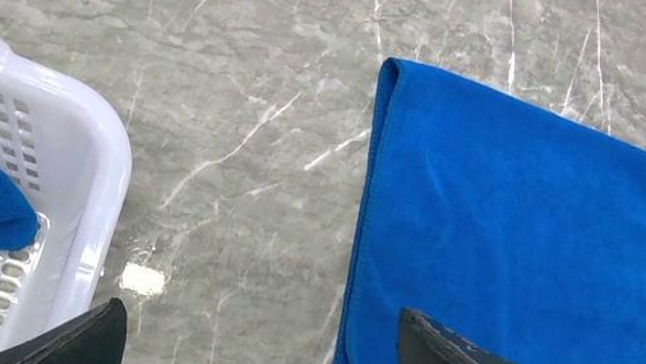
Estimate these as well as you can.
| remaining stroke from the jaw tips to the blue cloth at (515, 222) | 19.0 cm. |
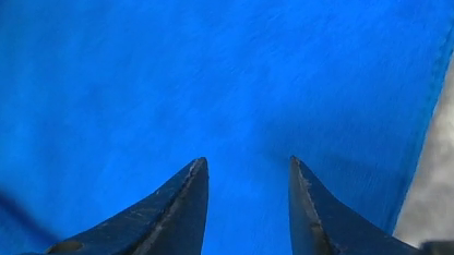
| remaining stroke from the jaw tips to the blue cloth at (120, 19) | 7.2 cm. |
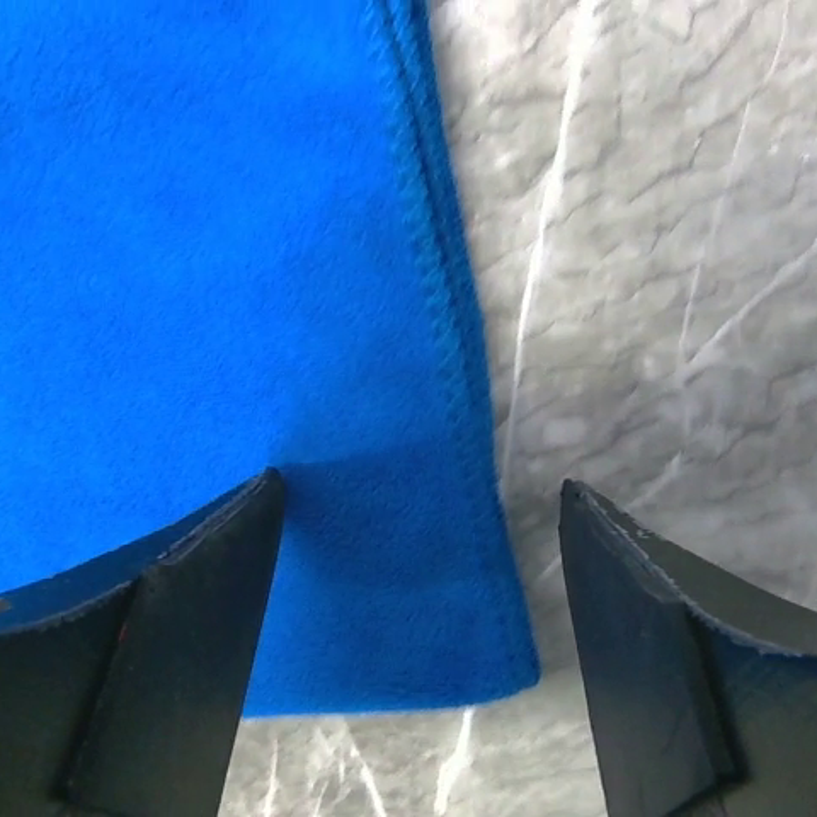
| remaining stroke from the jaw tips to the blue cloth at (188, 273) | 3.3 cm. |
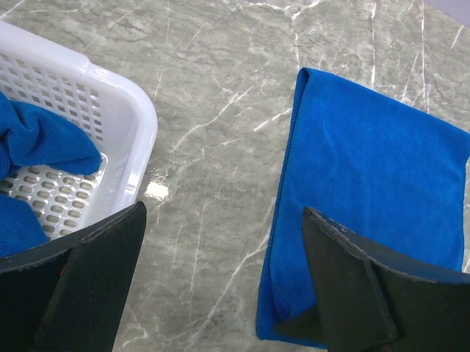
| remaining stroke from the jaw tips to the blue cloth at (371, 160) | 18.7 cm. |
